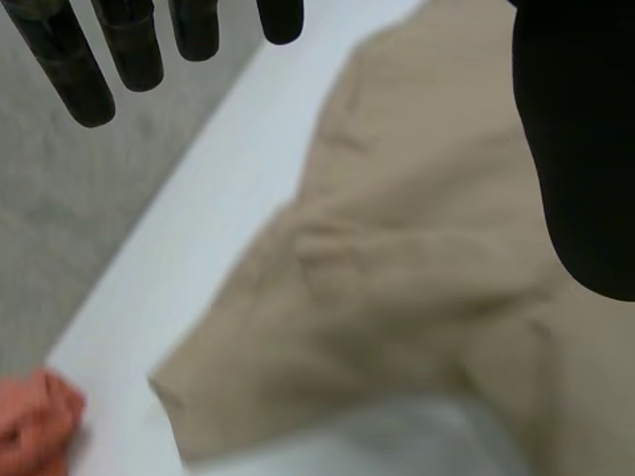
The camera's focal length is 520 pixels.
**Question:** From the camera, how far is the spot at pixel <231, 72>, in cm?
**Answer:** 83.3 centimetres

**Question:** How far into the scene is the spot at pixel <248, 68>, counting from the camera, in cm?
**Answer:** 84.7 centimetres

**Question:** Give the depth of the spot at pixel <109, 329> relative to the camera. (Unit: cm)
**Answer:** 55.3 centimetres

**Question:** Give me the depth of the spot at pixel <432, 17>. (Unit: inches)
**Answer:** 20.3 inches

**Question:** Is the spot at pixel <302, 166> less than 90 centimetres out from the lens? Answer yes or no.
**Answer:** Yes

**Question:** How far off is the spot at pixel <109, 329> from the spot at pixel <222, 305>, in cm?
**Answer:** 20.8 centimetres

